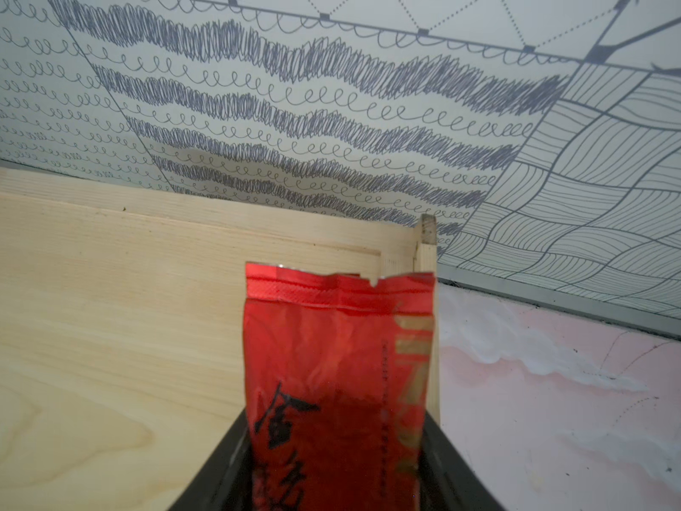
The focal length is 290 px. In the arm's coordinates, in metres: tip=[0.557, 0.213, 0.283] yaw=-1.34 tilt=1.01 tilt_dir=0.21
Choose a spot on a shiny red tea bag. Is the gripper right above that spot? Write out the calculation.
Shiny red tea bag: at (336, 354)
Going straight down, the gripper lands at: (330, 413)
Offset right in the image ~ 0.000 m
Offset up in the image ~ 0.008 m
Image right, in the arm's axes = (cos(yaw), sin(yaw)) = (cos(-1.34), sin(-1.34)) = (0.229, -0.973)
Image up, in the arm's axes = (-sin(yaw), cos(yaw)) = (0.973, 0.229)
Move = offset right * image right + offset up * image up = 0.000 * (0.229, -0.973) + 0.008 * (0.973, 0.229) = (0.008, 0.002) m
Goal = tip + move = (0.557, 0.213) + (0.008, 0.002) = (0.565, 0.215) m
Length of the move = sqrt(0.008**2 + 0.002**2) = 0.008 m
Lined up (within 0.02 m)? 0.008 < 0.02, so yes
